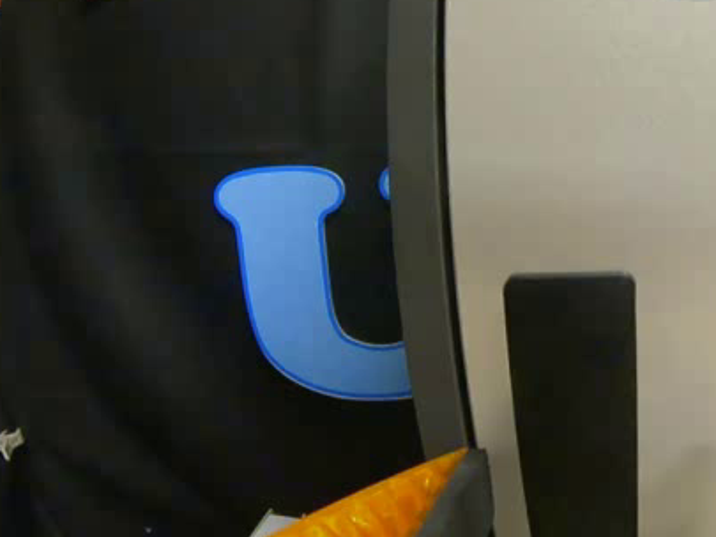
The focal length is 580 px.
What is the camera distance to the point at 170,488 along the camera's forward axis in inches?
34.27

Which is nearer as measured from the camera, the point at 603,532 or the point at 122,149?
the point at 603,532

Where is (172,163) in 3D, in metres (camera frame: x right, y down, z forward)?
(-0.276, -0.154, 0.790)

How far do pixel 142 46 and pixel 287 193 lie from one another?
357mm

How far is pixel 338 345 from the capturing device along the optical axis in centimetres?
74.2

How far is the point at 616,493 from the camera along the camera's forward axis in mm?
154

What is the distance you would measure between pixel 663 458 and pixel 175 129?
77.5 cm

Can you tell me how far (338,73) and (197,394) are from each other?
538 millimetres

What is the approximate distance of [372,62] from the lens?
0.673 m

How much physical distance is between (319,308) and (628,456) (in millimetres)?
612

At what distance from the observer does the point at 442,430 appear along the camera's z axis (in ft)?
0.534

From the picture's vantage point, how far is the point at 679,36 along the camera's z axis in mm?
121

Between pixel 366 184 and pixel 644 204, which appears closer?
pixel 644 204

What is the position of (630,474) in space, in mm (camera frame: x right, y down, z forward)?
(74, 73, 150)

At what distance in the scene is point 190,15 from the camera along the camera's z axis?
29.11 inches

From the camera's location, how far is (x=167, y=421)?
0.846 metres

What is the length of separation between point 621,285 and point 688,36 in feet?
0.260

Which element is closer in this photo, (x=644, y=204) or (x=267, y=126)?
(x=644, y=204)

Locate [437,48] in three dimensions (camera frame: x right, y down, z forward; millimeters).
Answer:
(18, -67, 145)

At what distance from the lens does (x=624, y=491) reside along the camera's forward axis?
0.501ft

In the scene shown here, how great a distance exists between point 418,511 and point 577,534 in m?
0.078
